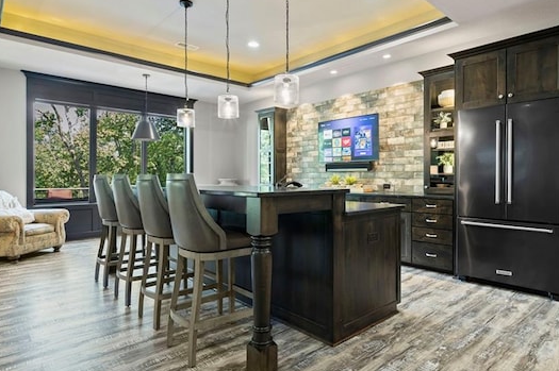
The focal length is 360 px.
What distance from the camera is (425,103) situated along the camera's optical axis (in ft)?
15.2

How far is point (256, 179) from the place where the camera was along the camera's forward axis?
26.1 feet

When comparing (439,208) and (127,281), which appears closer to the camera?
(127,281)

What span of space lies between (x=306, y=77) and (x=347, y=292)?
4398mm

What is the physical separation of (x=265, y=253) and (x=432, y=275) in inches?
112

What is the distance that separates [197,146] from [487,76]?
593cm

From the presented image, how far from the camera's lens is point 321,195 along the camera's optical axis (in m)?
2.32

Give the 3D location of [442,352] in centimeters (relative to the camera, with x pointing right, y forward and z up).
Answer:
(104, 230, -107)

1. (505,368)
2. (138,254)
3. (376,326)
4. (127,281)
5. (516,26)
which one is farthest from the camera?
(138,254)

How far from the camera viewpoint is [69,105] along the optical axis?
658 centimetres

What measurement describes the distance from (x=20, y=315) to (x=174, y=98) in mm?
5430

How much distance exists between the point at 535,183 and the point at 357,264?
209cm

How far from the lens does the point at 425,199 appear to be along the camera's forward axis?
170 inches

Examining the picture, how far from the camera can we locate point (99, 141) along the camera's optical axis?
6.95 meters

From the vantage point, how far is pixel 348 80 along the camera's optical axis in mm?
5920

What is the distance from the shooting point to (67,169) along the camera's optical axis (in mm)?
6698

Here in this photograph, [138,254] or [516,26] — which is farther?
[138,254]

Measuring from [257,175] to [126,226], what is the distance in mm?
4576

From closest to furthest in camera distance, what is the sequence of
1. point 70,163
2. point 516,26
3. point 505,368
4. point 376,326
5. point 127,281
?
1. point 505,368
2. point 376,326
3. point 127,281
4. point 516,26
5. point 70,163

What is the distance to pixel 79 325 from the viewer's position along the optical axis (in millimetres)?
2843

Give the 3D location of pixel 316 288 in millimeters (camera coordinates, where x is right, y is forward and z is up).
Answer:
(261, 2525, -712)

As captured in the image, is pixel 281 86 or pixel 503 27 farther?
pixel 503 27

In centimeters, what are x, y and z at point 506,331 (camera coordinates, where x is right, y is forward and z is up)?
(166, 261, -107)
